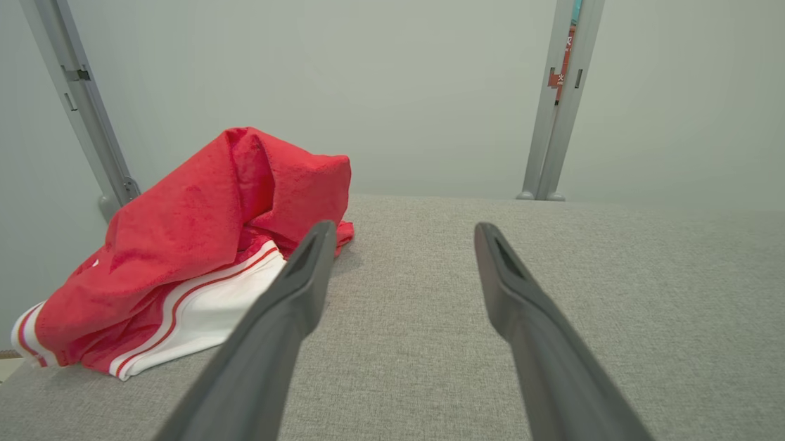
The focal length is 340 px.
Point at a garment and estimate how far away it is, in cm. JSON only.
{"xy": [155, 298], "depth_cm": 25.4}
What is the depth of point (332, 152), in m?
0.767
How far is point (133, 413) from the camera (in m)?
0.218
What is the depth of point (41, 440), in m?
0.204
